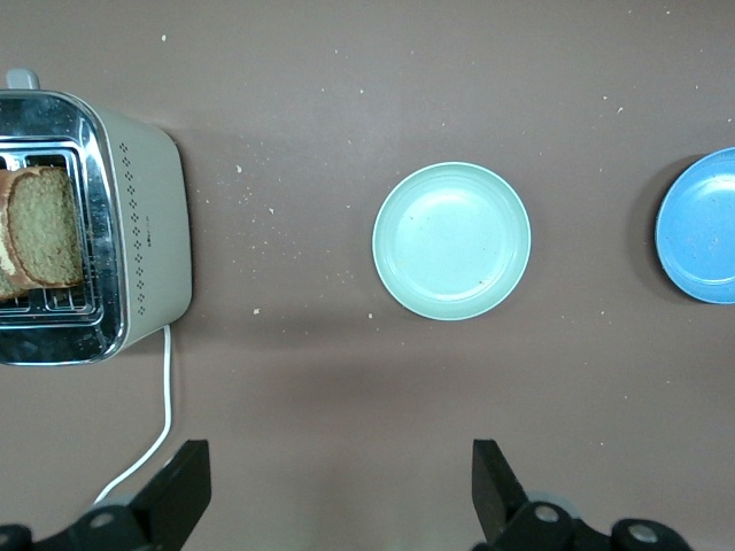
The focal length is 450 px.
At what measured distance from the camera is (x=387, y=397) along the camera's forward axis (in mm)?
612

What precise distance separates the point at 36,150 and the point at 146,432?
40.2 cm

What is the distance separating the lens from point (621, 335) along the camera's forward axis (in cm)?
60.0

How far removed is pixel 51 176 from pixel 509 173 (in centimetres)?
48.9

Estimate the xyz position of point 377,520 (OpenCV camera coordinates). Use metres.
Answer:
(0.009, 0.350, 0.644)

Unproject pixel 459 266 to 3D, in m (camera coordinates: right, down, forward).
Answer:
(0.115, -0.018, 0.578)

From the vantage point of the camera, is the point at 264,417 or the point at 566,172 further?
the point at 264,417

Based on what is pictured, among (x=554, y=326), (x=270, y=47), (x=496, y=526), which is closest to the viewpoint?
(x=496, y=526)

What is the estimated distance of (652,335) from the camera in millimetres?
600

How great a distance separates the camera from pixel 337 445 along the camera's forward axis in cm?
62.4

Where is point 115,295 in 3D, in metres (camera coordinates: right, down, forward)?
(-0.237, 0.014, 0.410)

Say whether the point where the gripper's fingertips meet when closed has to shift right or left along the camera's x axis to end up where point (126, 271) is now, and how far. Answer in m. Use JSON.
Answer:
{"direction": "left", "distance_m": 0.218}

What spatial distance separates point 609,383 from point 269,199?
0.523 meters

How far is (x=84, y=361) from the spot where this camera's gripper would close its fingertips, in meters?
0.362

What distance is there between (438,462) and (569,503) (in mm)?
201

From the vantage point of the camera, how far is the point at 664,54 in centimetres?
54.1

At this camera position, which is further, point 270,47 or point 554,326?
point 554,326

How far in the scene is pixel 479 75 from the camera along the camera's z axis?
1.784 ft

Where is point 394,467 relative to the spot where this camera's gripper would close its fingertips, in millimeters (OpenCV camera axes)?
(43, 204, 466)

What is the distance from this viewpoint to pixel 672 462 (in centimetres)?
63.0

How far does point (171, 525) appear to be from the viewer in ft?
0.401

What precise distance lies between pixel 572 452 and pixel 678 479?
161mm

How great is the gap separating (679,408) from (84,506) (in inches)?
33.76

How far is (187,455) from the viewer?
13.7 centimetres

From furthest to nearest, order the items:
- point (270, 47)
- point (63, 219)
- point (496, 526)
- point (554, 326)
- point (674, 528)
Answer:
point (674, 528)
point (554, 326)
point (270, 47)
point (63, 219)
point (496, 526)

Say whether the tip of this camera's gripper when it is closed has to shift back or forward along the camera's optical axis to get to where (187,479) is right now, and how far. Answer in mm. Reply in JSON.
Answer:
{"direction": "back", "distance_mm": 32}

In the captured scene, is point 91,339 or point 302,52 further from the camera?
point 302,52
